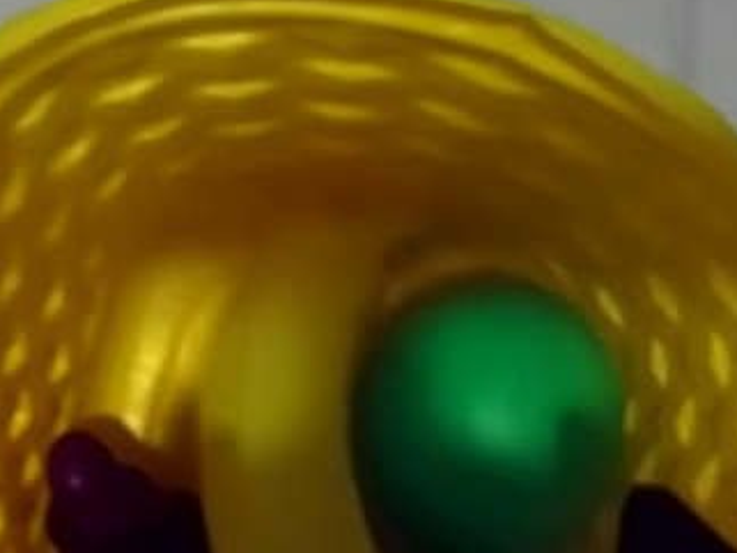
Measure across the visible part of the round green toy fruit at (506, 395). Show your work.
Actual size ≈ 6.2 cm
Edge pixels: (406, 540), (570, 305)
Size in pixels = sqrt((570 - 406)^2 + (540 - 305)^2) = 287 px
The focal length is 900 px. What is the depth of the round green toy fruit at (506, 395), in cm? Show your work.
Depth = focal length * actual size / size in pixels = 900 * 6.2 / 287 = 19.4 cm
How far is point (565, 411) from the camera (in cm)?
18.9
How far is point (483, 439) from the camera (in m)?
0.19
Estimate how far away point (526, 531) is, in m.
0.19
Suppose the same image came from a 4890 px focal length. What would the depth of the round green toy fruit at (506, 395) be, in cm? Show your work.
Depth = focal length * actual size / size in pixels = 4890 * 6.2 / 287 = 105.6 cm
